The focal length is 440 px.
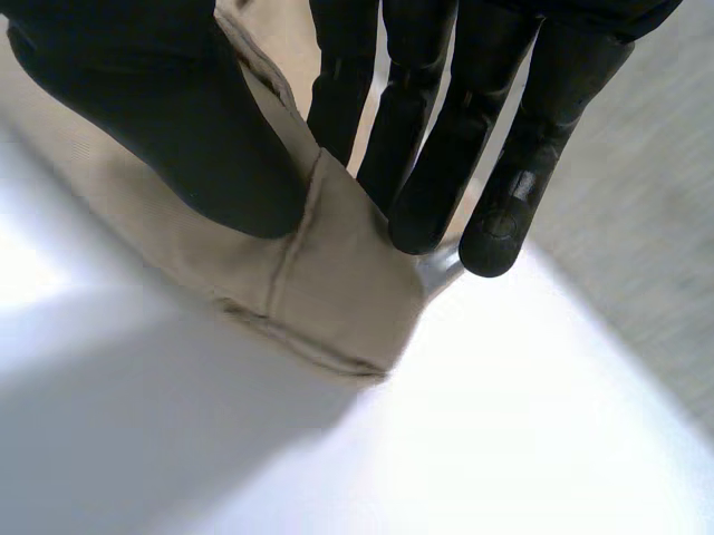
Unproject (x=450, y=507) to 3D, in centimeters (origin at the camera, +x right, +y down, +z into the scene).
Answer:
(4.2, 10.6, 18.9)

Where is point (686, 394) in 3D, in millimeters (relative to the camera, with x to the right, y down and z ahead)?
(409, 160, 533)

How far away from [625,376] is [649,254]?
0.155m

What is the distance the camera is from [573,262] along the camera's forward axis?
57.0cm

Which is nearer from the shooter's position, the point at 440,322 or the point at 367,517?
the point at 367,517

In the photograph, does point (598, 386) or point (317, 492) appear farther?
point (598, 386)

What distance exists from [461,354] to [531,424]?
0.060m

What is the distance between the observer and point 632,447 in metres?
0.351

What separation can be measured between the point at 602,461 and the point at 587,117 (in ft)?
1.331

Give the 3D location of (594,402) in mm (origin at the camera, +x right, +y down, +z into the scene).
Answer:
(198, 114, 357)

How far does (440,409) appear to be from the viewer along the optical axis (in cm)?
22.6

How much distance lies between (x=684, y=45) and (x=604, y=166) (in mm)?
142

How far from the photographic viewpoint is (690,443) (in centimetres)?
46.8

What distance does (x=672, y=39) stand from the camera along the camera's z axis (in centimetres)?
47.5

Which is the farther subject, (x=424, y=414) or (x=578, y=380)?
(x=578, y=380)

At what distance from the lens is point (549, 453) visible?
26.3 cm

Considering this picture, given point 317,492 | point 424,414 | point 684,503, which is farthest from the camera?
point 684,503

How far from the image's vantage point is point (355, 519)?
0.161 m

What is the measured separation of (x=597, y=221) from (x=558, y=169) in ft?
0.264

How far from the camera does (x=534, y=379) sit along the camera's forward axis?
30.9 cm

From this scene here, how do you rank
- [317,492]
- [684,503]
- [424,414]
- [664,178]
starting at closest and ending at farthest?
[317,492] → [424,414] → [684,503] → [664,178]

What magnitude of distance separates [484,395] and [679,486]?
250 mm

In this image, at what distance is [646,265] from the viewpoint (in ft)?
1.734
